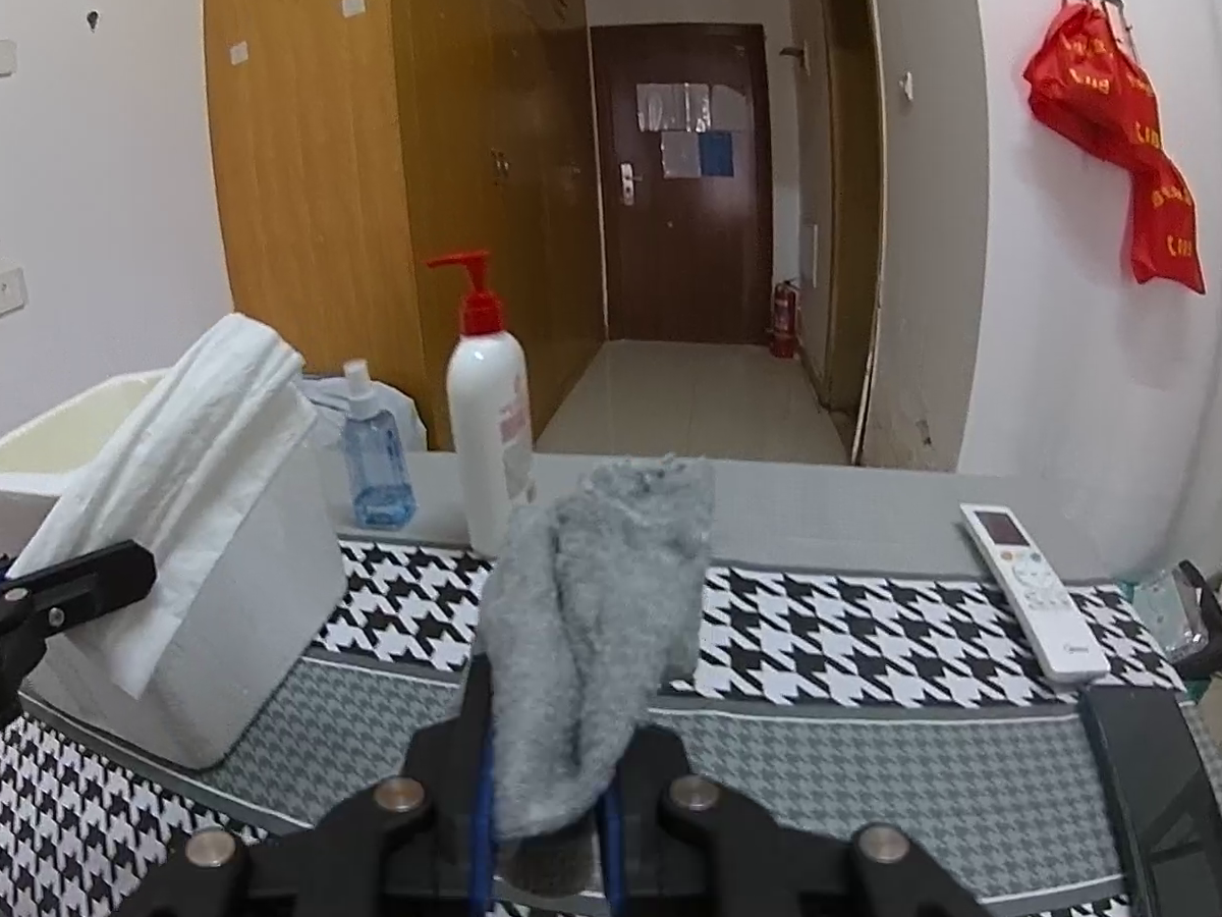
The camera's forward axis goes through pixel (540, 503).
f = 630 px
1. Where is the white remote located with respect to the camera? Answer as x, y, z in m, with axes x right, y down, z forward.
(0.300, 0.071, 0.265)
